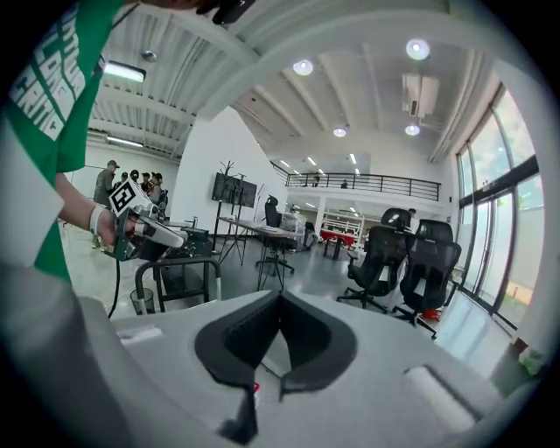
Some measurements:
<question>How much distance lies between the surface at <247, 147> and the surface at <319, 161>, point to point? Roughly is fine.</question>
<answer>4.3 meters</answer>
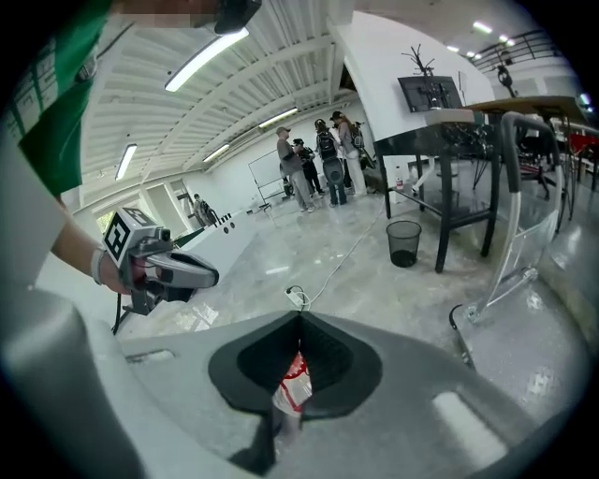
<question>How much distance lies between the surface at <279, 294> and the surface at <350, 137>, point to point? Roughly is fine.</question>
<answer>2.5 meters</answer>
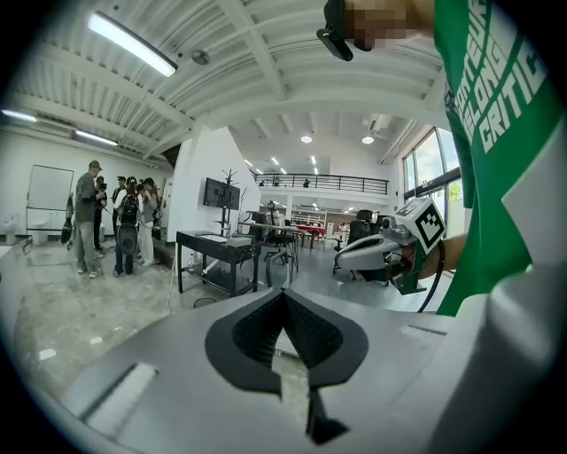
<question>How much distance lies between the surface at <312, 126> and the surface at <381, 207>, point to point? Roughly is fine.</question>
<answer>5.6 meters</answer>
